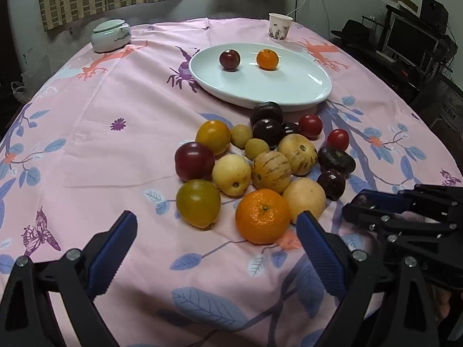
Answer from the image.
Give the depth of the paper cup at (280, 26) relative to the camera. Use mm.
Maybe 498 mm.

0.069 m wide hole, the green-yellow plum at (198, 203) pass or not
yes

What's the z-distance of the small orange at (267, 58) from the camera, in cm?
About 36.4 cm from the camera.

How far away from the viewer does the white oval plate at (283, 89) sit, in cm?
That's 33.4 cm.

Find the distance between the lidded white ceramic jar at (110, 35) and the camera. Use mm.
It's roughly 489 mm from the lens.

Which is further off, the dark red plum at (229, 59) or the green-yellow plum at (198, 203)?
The dark red plum sits farther back.

